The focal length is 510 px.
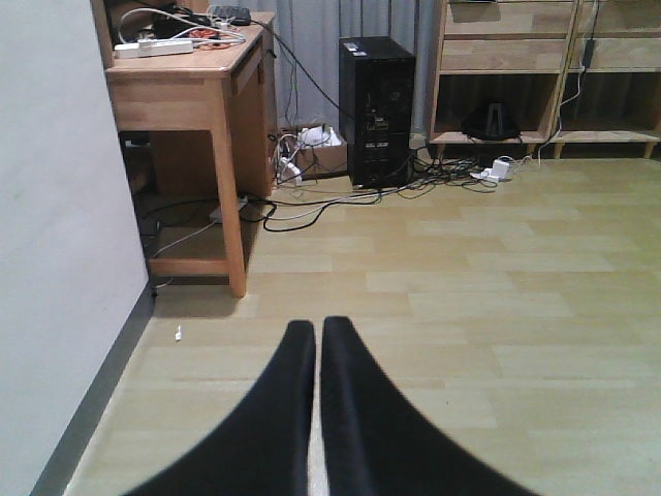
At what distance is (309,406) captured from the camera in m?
0.083

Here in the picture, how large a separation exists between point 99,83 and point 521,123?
221.1cm

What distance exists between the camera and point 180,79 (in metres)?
1.331

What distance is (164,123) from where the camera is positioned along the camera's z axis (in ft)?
4.533

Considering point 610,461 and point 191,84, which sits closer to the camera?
point 610,461

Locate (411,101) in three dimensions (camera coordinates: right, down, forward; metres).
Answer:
(0.391, -0.539, 2.185)

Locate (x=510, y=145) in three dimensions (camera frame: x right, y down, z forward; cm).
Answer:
(98.5, -42.8, 265.3)

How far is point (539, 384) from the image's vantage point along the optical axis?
1.309 meters

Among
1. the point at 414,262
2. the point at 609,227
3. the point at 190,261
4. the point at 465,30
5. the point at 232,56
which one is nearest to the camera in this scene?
the point at 232,56

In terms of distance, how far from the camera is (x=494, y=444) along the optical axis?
1.160 m

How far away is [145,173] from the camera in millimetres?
2305

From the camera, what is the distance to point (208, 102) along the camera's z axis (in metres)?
1.367

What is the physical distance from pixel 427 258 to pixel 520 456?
2.663 ft

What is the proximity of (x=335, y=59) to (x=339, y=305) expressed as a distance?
151.5cm

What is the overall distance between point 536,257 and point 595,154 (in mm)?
1191

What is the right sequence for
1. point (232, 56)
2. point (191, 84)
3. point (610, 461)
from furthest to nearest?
point (232, 56) > point (191, 84) > point (610, 461)

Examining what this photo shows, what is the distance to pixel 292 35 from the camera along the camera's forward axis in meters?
2.582

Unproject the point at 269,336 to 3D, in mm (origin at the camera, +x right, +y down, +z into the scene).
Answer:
(-148, 317, 1495)

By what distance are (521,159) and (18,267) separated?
2.336 m

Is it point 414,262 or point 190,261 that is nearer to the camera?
point 190,261

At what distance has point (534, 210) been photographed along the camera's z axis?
215.5cm

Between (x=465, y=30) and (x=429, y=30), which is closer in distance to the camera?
(x=465, y=30)

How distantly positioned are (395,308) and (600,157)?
1.711 meters
